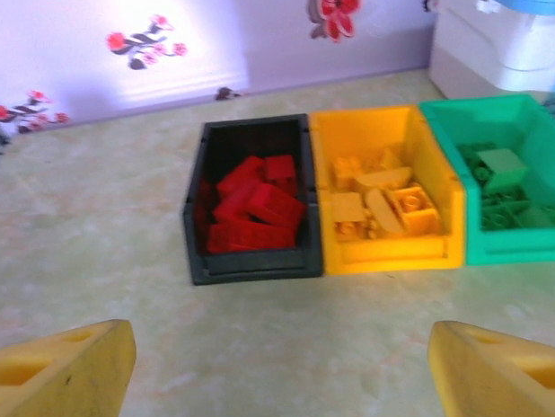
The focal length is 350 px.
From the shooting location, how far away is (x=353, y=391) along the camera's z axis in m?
0.273

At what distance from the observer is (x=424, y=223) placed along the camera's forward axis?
0.329 metres

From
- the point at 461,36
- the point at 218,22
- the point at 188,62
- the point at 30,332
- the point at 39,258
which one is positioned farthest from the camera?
the point at 188,62

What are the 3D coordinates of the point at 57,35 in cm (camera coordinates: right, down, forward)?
(-32.5, -25.5, 51.3)

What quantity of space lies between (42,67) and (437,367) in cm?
66.2

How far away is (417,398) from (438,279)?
0.360ft

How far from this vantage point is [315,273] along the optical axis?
31.1 centimetres

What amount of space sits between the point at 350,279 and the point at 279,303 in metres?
0.072

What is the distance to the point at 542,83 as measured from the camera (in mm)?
380

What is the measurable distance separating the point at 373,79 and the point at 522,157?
0.276 metres

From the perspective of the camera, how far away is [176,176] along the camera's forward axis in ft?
1.531

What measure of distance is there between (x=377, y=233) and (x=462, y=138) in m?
0.177

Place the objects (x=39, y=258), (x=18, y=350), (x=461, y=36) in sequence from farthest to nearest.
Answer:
(x=461, y=36) → (x=39, y=258) → (x=18, y=350)

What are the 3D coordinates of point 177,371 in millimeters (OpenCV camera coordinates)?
(-84, 137, 296)

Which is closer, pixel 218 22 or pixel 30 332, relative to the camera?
pixel 30 332

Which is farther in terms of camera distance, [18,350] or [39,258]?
[39,258]

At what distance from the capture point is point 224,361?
298mm

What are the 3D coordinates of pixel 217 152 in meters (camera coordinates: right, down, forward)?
(-0.069, -0.065, 0.407)

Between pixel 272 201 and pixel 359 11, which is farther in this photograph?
pixel 359 11

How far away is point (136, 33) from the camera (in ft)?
1.728

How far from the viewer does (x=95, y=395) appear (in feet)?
0.251

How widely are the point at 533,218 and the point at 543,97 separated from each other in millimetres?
160

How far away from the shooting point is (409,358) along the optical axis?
28.6 centimetres
